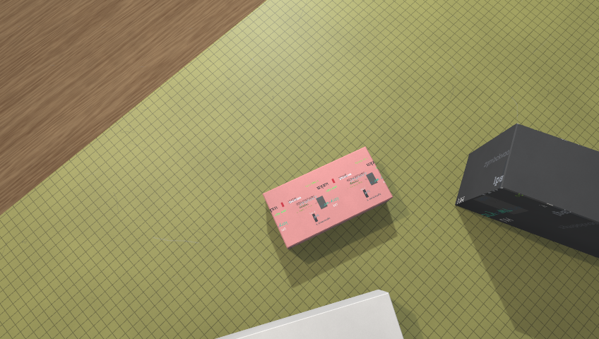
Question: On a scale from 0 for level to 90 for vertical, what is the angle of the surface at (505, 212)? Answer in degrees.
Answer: 90°

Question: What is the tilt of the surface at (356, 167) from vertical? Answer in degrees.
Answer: 90°

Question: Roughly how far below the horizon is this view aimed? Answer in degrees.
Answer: 75°

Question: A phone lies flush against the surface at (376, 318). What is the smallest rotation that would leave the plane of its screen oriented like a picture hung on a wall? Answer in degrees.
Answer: 90°

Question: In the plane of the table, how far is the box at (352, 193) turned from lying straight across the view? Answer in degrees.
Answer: 25°

